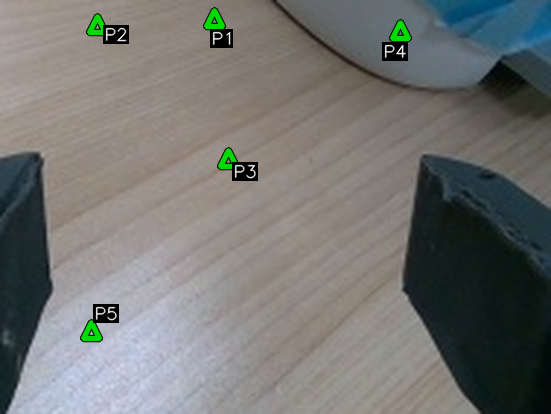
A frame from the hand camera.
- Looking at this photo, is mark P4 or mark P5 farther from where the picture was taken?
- Looks like mark P4.
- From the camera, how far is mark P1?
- 26.1 centimetres from the camera.
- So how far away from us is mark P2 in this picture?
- 24.3 centimetres or so.
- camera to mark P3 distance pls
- Looks like 21.8 centimetres.
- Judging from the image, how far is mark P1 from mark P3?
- ~7.6 centimetres
